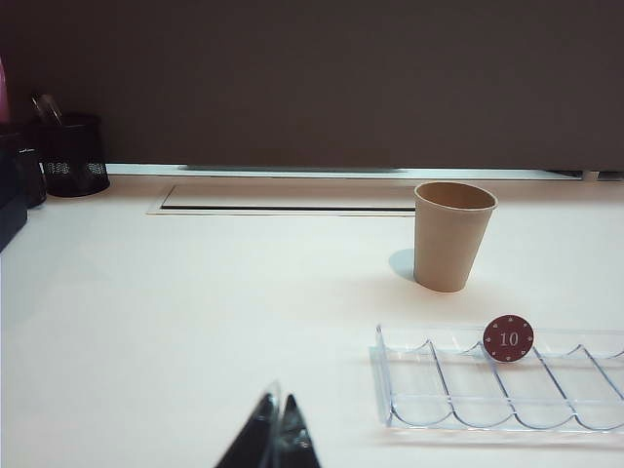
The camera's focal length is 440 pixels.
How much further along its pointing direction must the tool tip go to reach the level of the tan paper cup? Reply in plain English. Approximately 29.1 cm.
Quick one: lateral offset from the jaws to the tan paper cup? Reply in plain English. I'd say 12.5 cm to the right.
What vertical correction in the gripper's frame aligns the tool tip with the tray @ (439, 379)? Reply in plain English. Shift 17.0 cm down.
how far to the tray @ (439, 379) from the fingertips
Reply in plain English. About 25.8 cm from the tray.
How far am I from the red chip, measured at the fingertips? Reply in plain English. 29.5 cm, roughly.
